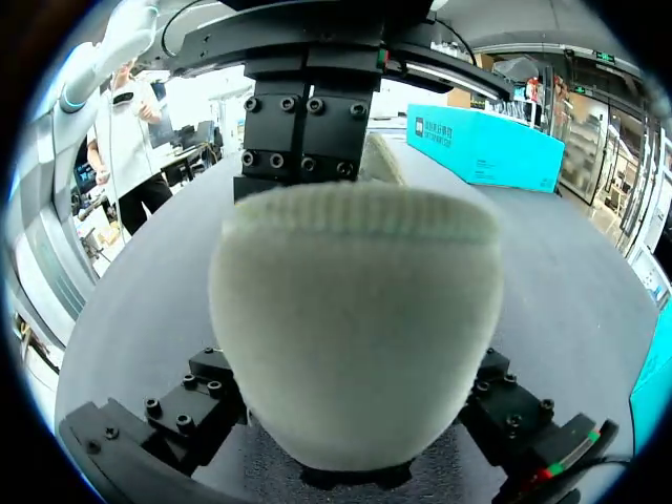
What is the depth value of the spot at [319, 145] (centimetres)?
6.6
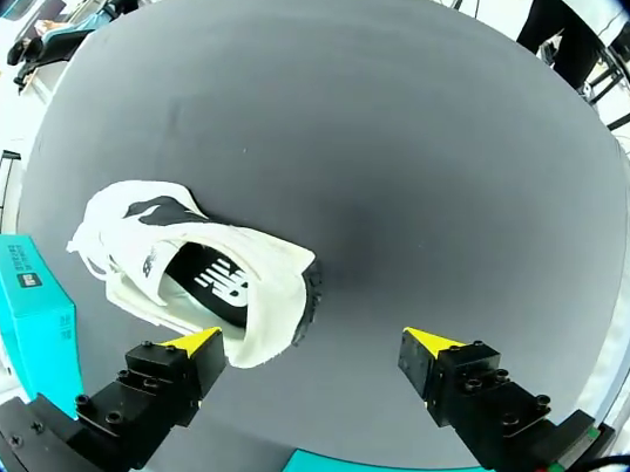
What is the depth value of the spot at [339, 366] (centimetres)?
21.5
